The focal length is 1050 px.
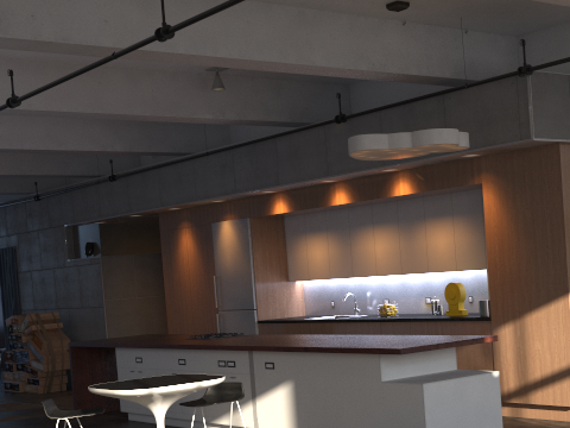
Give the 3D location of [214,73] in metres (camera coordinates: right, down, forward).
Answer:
(-0.78, -1.58, 12.34)

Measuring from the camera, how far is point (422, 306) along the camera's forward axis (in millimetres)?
12787

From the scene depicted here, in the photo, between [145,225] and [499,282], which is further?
[145,225]

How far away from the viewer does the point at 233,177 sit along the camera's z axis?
1387 cm

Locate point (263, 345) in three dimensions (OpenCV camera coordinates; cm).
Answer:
(-22, 128, 1033)

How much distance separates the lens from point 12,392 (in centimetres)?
1808

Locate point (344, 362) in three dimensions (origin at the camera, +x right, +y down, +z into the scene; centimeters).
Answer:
(53, 132, 934)

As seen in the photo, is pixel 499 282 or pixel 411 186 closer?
pixel 499 282

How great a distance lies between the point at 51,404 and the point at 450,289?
201 inches

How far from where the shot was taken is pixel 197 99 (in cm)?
1227

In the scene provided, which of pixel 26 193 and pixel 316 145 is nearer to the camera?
pixel 316 145

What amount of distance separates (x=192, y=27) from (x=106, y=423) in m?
5.81

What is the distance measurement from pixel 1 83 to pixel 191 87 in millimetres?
2119

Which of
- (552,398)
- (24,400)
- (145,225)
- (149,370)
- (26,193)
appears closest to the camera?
(552,398)

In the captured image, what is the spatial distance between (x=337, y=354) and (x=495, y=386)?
4.78 ft

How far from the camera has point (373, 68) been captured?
9968 millimetres

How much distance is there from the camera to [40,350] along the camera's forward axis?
17.6m

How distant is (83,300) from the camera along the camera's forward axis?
17.8 m

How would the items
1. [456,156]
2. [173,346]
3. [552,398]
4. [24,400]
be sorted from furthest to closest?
[24,400] > [173,346] > [456,156] > [552,398]

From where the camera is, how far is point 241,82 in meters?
12.6

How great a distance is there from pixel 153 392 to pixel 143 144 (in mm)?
8388

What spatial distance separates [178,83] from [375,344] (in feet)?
14.2

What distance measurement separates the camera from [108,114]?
11731 millimetres
